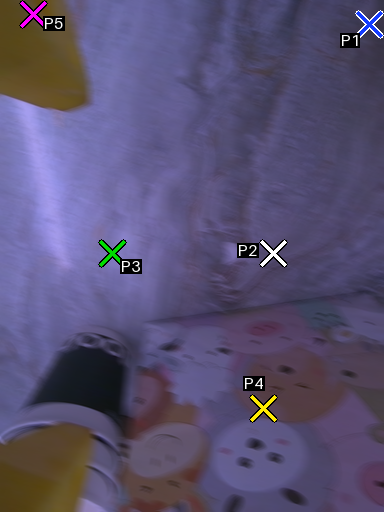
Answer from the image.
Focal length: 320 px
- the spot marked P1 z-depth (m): 0.19
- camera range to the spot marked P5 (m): 0.06
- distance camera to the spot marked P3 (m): 0.27
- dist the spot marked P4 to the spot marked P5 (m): 0.21
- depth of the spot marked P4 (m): 0.19
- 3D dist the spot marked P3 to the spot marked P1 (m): 0.24
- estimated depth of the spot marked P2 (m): 0.27
